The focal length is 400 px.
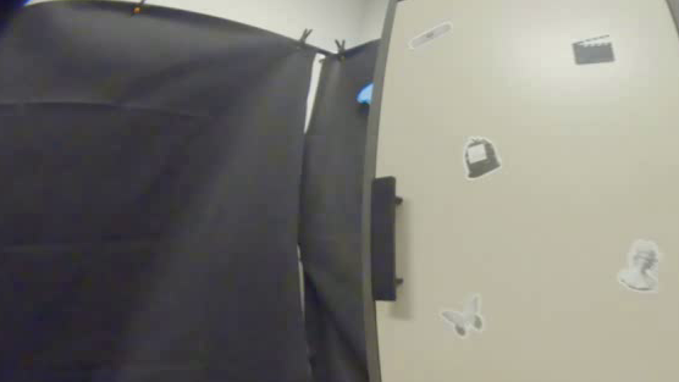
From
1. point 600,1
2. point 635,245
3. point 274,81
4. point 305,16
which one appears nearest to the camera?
point 635,245

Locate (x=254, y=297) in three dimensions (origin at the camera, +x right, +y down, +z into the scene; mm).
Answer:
(-276, 341, 1148)

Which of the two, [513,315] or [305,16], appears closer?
[513,315]

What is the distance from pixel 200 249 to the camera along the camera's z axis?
1.106 meters

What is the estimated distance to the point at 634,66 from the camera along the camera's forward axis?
11.78 inches

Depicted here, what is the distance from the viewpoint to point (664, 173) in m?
0.259

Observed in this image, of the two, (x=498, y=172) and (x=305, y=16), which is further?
(x=305, y=16)

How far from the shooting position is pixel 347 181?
1244mm

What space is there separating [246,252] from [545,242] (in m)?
0.983

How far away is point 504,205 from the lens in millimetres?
360

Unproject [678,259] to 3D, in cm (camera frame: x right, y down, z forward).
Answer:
(28.4, 5.6, 23.5)

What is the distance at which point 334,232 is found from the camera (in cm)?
123.7

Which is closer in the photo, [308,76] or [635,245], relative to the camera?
[635,245]

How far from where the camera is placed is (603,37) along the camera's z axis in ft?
1.078

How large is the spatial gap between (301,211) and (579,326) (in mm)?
1141

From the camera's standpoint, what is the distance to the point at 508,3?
0.419 metres

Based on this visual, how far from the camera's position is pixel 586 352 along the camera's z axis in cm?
27.4

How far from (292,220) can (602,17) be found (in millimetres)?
1126

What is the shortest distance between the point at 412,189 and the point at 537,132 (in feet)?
0.513

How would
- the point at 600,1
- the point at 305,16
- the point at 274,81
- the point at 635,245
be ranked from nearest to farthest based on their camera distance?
the point at 635,245 → the point at 600,1 → the point at 274,81 → the point at 305,16

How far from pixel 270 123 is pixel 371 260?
97.9 cm

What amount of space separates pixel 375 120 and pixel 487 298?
290mm

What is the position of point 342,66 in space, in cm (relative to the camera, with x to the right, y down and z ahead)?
(-2.6, -51.8, 140.1)
